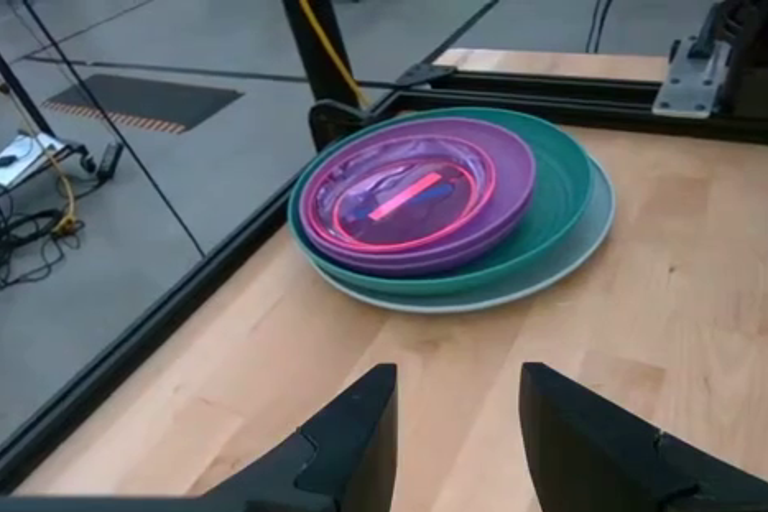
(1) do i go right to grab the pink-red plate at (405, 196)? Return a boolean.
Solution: False
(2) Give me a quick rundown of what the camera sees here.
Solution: A stack of colourful plates sits near the far left edge of a light wood tabletop with a black frame around it. Two dark gripper fingers come in from the bottom of the view. Beyond the table there's a grey floor with a dark mat and some cables.
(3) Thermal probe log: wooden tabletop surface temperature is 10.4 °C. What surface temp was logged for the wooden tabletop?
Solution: The tabletop was logged at 10.4 °C.
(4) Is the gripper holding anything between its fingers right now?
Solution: No, the gap between the fingers is empty.
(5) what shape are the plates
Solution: They're round.
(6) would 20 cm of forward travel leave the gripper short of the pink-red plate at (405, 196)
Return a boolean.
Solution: True
